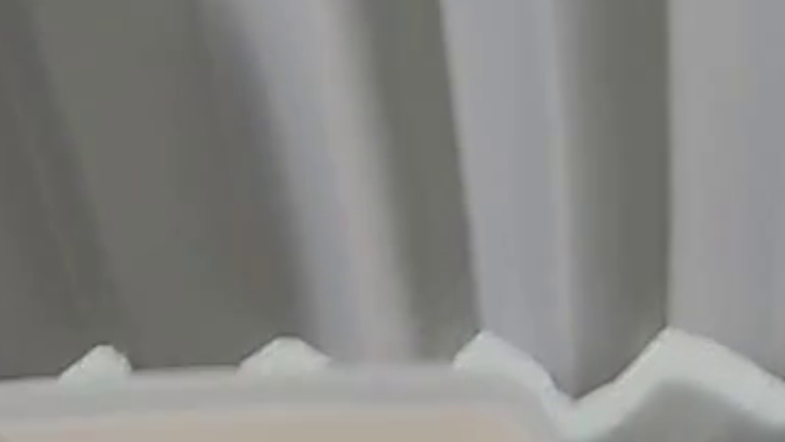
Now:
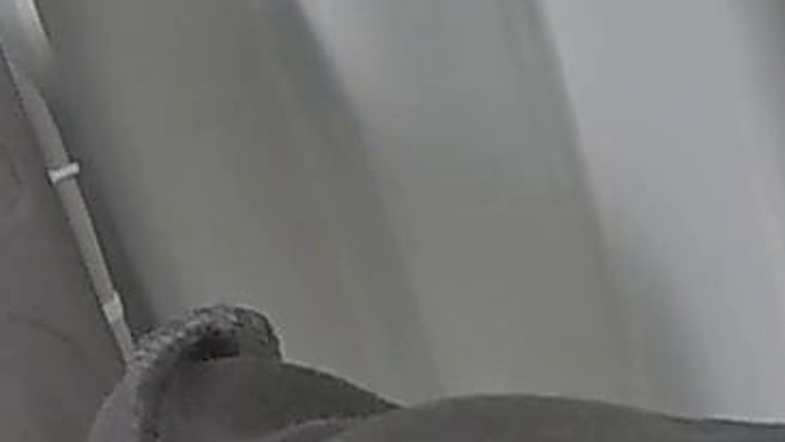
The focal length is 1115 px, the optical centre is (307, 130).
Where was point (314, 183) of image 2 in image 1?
out of view
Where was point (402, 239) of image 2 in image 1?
out of view
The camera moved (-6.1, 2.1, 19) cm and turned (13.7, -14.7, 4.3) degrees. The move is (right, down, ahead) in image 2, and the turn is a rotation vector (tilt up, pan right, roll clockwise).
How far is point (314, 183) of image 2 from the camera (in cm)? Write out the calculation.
Same point in image 1: out of view, so can't triangulate
Depth ≈ 81.9 cm
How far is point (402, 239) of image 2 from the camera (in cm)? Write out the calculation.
Same point in image 1: out of view, so can't triangulate
Depth ≈ 75.4 cm
